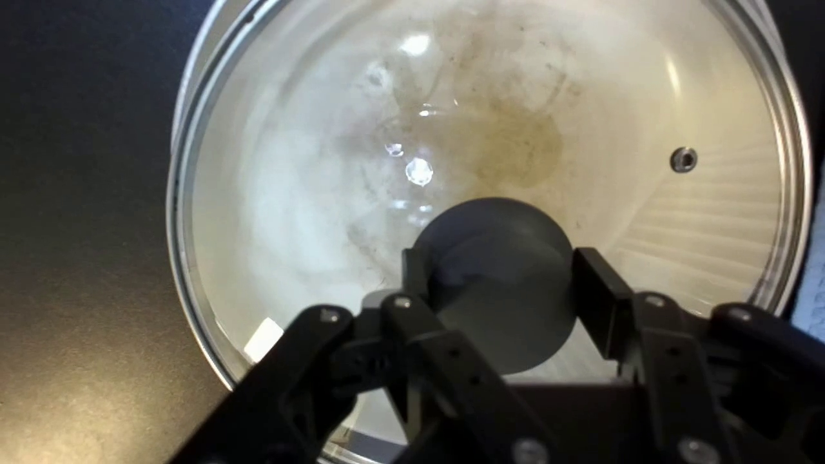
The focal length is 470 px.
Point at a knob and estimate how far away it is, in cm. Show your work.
Position in the image: (506, 310)
Edge pixels: (436, 218), (569, 335)
Size in pixels = sqrt((569 - 436)**2 + (335 - 218)**2) = 177 px
Actual size ~ 5.9 cm
Distance from the camera = focal length * actual size / size in pixels = 470 * 5.9 / 177 = 15.7 cm
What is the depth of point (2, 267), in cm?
29.0
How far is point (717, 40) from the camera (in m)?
0.178
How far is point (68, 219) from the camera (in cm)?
27.8
